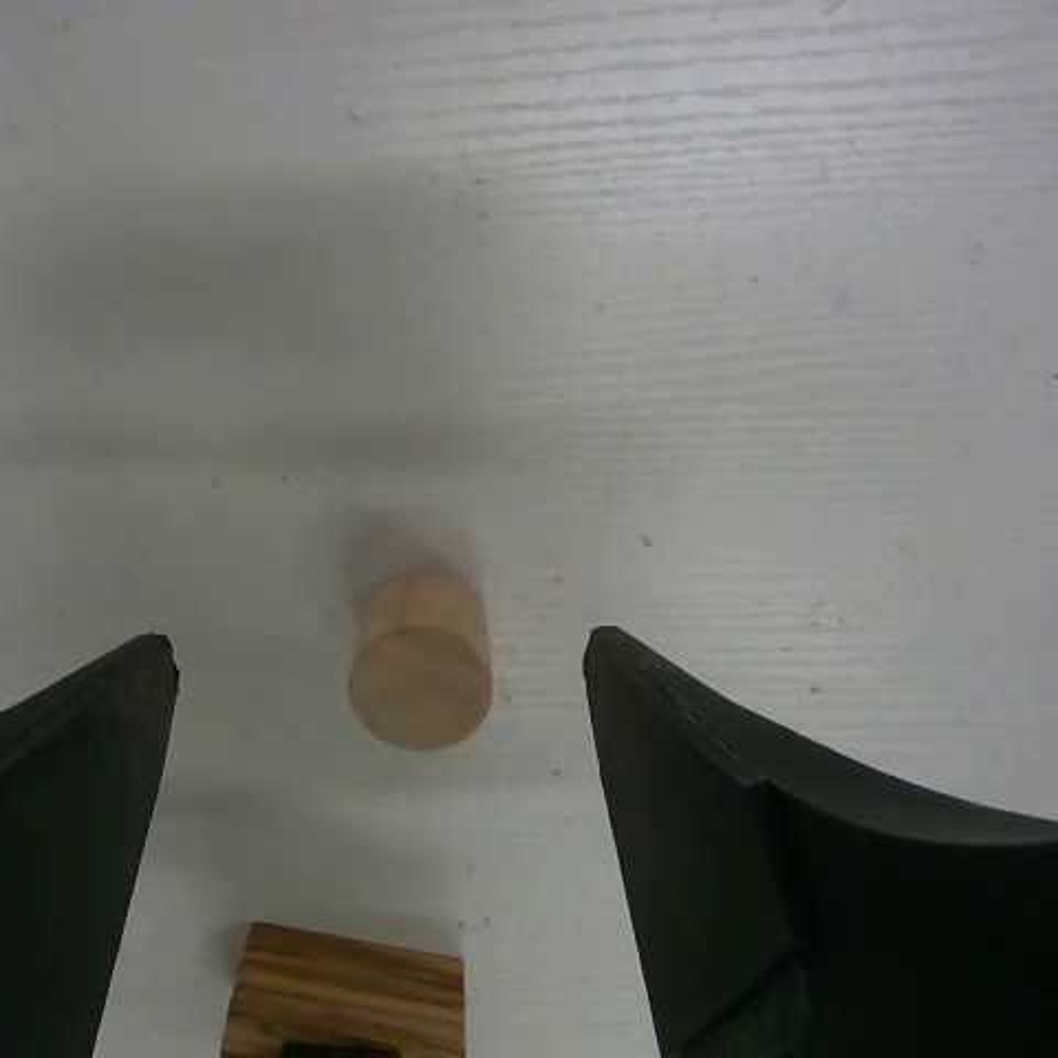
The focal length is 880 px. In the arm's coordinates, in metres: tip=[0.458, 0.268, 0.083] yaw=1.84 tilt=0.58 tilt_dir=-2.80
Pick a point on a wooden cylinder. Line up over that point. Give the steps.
Wooden cylinder: at (422, 677)
Where the gripper would land: (397, 555)
Gap right in the image ≈ 0.007 m
Gap up in the image ≈ -0.015 m
Image right, in the arm's axes = (cos(yaw), sin(yaw)) = (cos(1.84), sin(1.84)) = (-0.266, 0.964)
Image up, in the arm's axes = (-sin(yaw), cos(yaw)) = (-0.964, -0.266)
Move = gap right · image right + gap up · image up = 0.007 · (-0.266, 0.964) + (-0.015) · (-0.964, -0.266) = (0.013, 0.011) m
Target = tip + move = (0.458, 0.268) + (0.013, 0.011) = (0.471, 0.279) m
Length of the move = √(0.013² + 0.011²) = 0.017 m
Already lined up (within 0.02 m)? 0.017 < 0.02, so yes
